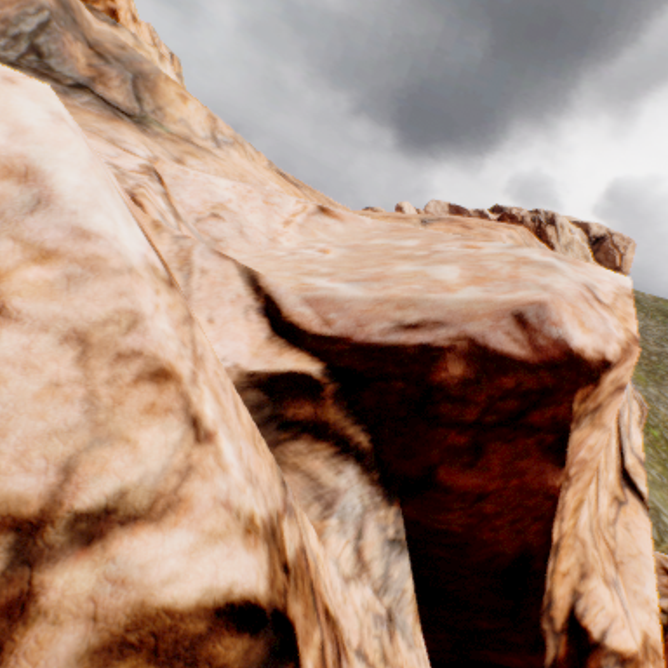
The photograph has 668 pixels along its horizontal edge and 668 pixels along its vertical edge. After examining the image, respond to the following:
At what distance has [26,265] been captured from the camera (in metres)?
3.57

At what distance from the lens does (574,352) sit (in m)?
5.98

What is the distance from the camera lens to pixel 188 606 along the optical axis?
3.25 meters

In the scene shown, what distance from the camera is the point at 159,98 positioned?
13829mm

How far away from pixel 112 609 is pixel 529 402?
175 inches

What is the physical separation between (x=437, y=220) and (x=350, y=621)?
1286 centimetres

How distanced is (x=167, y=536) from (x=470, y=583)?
15.9 ft

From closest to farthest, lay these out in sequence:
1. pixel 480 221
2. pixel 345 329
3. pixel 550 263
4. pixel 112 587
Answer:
pixel 112 587 → pixel 345 329 → pixel 550 263 → pixel 480 221

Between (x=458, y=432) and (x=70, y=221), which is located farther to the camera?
(x=458, y=432)

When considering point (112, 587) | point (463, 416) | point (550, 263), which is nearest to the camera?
point (112, 587)

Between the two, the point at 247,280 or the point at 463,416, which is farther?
the point at 247,280

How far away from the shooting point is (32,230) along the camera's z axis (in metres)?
3.67

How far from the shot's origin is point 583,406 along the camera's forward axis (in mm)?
6131

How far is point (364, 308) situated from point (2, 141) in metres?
3.95

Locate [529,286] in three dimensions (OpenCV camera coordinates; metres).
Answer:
(2.43, -0.59, 6.64)

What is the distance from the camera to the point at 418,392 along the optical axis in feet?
20.1

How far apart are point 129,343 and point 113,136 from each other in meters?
7.90

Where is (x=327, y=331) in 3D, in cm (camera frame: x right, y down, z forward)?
(-4, -4, 662)

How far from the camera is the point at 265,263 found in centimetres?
860

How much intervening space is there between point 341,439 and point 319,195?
12534mm

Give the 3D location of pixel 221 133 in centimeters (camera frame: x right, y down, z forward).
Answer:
(-290, -535, 1497)

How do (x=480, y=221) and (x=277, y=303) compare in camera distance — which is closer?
(x=277, y=303)

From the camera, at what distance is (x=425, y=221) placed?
1586 centimetres
